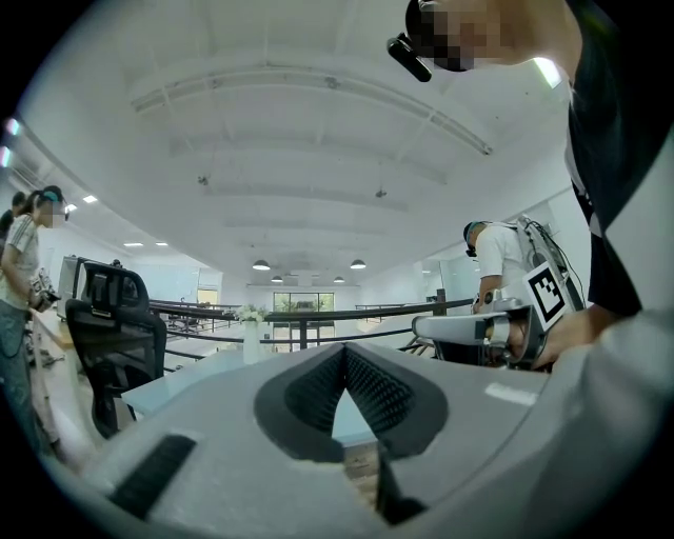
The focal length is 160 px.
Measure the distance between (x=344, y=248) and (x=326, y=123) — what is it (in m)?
4.782

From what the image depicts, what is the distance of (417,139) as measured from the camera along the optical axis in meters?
2.159

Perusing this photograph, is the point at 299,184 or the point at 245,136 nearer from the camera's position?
the point at 245,136

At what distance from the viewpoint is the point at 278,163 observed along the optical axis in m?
2.710

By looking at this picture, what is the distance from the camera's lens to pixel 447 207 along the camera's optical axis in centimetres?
347.2

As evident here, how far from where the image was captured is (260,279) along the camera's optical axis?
20.946ft

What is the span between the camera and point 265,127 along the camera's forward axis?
1908mm

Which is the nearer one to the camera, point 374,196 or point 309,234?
point 374,196

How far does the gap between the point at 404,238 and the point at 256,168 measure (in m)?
4.721

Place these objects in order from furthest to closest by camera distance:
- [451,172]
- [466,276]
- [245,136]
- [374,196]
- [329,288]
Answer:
[329,288] → [466,276] → [374,196] → [451,172] → [245,136]

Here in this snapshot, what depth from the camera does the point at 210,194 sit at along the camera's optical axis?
3.100 metres

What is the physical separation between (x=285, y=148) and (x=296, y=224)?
281.8cm

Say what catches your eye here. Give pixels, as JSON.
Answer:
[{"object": "black chair", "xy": [117, 338]}]

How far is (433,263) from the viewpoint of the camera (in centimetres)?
525.7

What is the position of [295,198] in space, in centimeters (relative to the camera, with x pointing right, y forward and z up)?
(-118.6, 377.2, 177.8)

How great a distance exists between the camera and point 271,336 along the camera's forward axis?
736.0 cm

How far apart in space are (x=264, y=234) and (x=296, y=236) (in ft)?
3.648

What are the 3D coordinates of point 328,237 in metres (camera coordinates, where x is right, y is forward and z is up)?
(-0.510, 5.711, 1.126)
